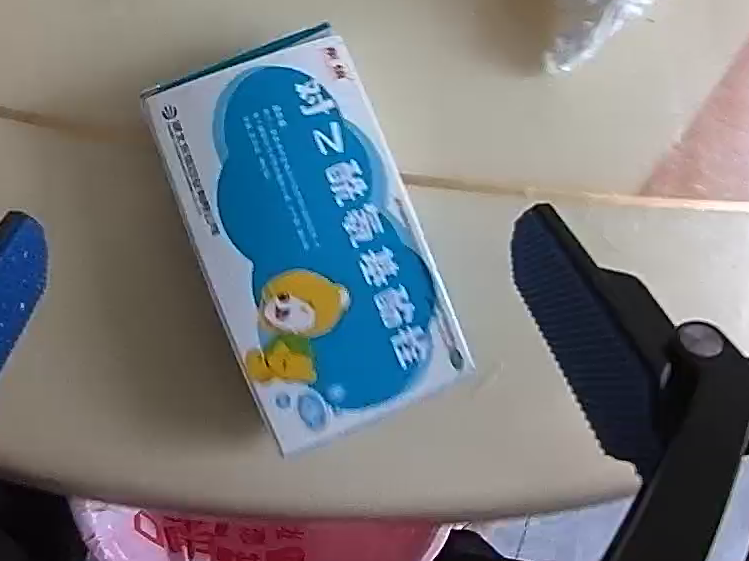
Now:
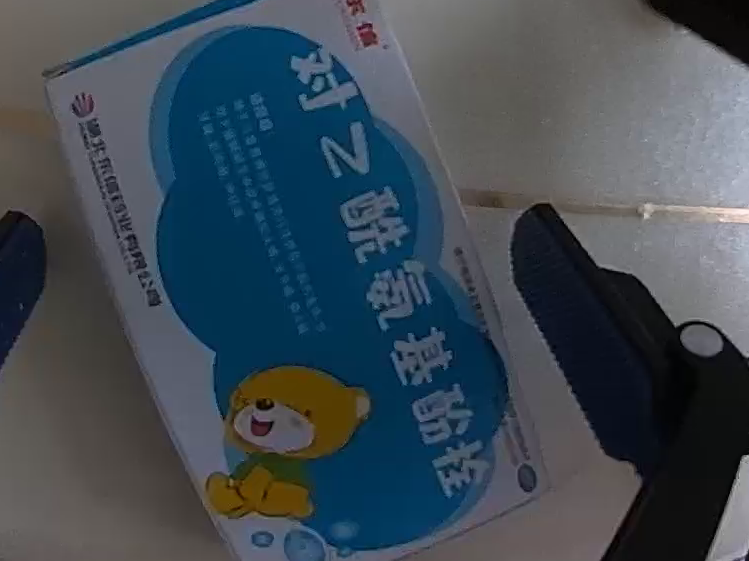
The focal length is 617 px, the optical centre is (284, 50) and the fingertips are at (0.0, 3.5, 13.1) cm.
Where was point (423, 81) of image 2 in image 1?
[373, 99]
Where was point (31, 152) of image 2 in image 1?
[119, 152]
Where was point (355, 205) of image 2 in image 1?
[334, 170]
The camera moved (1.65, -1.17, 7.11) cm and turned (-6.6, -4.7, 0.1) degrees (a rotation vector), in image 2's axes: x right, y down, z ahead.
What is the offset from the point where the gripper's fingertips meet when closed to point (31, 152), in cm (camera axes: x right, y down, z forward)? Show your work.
Same point in image 1: (119, 152)
Lens distortion: large, but it has little effect on this depth
Corrected for the turn = (119, 152) rotated by (6.6, 4.7, -0.1) degrees = (174, 79)
Parallax in x = 174 - 31 = 143 px
Pixels from centre = 174 - 284 = -110 px
Depth = (focal length * move right - pixels from centre * move ahead) / parallax = (617 * 1.65 - (-110) * 7.11) / 143 = (1018.05 - (-782.1)) / 143 = 1800.15 / 143 = 12.6 cm
Right of the camera ≈ -5.6 cm
Down from the camera ≈ 2.2 cm
From the fingertips = (right, down, depth) - fingertips = (-5.6, 2.2, 12.6) - (0.0, 3.5, 13.1) = (-5.6, -1.3, -0.5) cm
Is that point where the fingertips would close? no
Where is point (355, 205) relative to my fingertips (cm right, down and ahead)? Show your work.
Same point in image 1: (334, 170)
Lens distortion: small
Corrected for the turn = (334, 170) rotated by (6.6, 4.7, -0.1) degrees = (384, 98)
Parallax in y = 98 - 205 = -107 px
Pixels from centre = 98 - 50 = 48 px
Depth = (focal length * move down - pixels from centre * move ahead) / parallax = (617 * (-1.17) - 48 * 7.11) / (-107) = (-721.89 - 341.28) / (-107) = -1063.17 / (-107) = 9.9 cm
Right of the camera = (x - centre x) * depth / focal length = (355 - 284) * 9.9 / 617 = 1.1 cm
Down from the camera = (y - centre y) * depth / focal length = (205 - 50) * 9.9 / 617 = 2.5 cm
From the fingertips = (right, down, depth) - fingertips = (1.1, 2.5, 9.9) - (0.0, 3.5, 13.1) = (1.1, -1.0, -3.2) cm
Is that point where the fingertips would close? maybe
